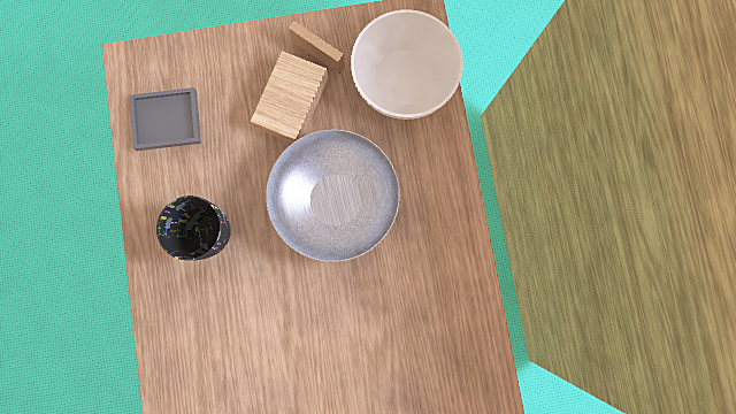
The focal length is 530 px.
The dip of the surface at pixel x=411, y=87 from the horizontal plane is 0°.
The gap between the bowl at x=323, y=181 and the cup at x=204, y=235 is 0.06 metres.
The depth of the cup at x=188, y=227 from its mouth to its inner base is 0.11 metres.
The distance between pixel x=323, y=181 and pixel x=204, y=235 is 0.21 metres.
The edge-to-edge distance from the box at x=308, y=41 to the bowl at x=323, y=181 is 0.11 metres.
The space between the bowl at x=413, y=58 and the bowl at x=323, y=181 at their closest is 0.05 metres.
